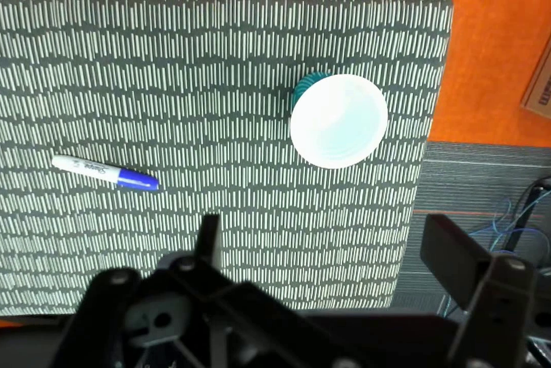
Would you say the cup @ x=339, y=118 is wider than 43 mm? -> Yes.
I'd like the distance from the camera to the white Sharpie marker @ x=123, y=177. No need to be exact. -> Around 498 mm.
